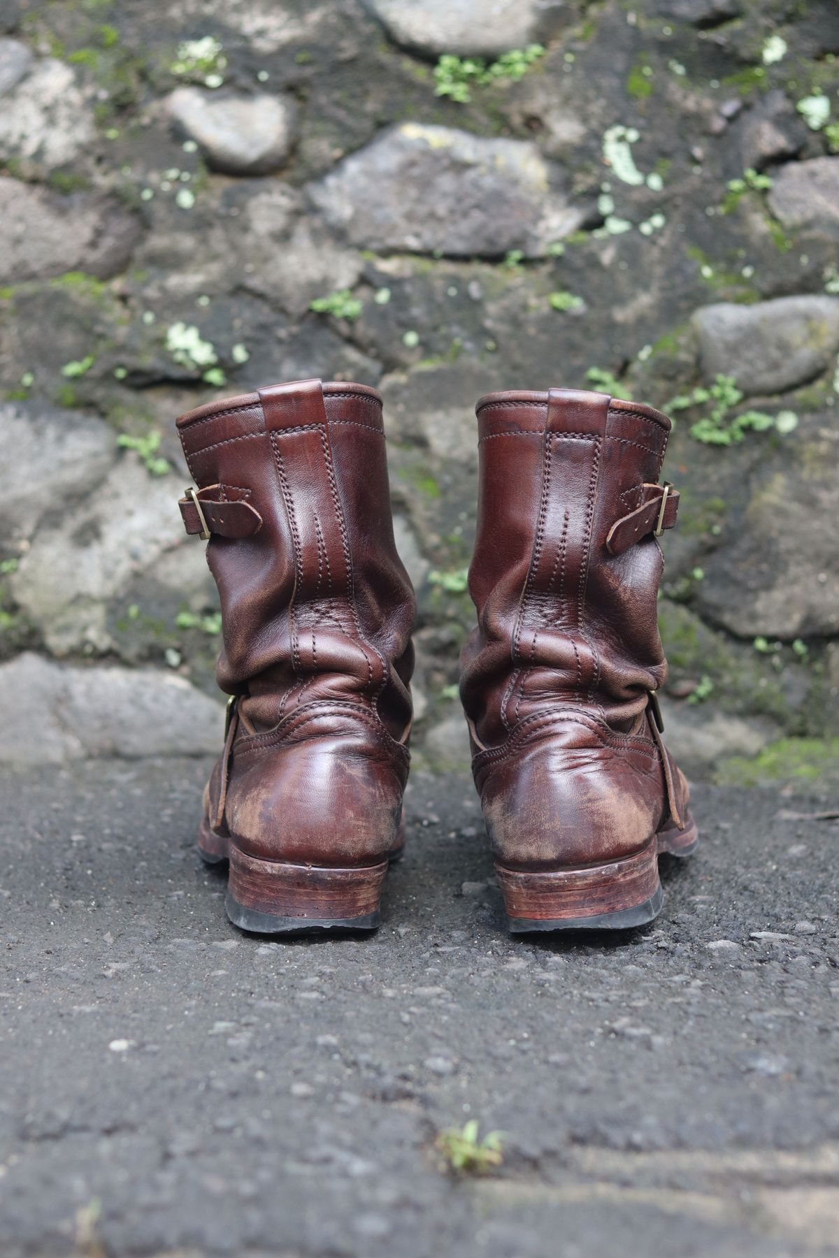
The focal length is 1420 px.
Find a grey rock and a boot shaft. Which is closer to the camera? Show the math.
Grey rock: at (448, 195), depth ≈ 101.6 cm
Boot shaft: at (565, 559), depth ≈ 71.2 cm
Depths: 71.2 < 101.6
Closer: boot shaft
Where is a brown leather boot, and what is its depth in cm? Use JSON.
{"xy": [302, 652], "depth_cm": 71.9}
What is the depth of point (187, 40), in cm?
101.7
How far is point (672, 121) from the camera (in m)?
1.01
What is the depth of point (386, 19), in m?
1.01
